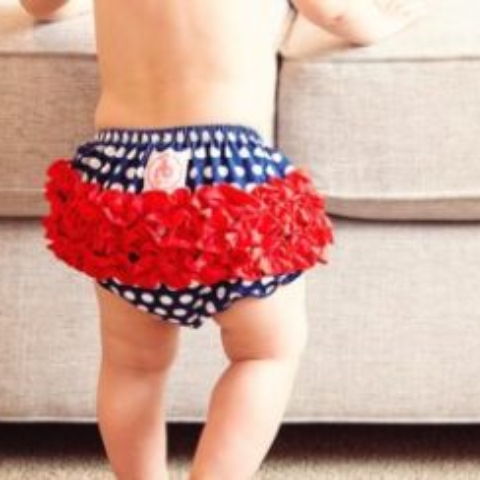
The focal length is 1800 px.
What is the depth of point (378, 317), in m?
1.94
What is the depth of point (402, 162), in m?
1.90
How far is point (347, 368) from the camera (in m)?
1.95
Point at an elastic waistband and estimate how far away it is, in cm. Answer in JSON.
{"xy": [180, 136], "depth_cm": 164.5}
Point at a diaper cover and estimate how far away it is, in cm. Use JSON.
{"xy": [183, 217], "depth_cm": 160.9}
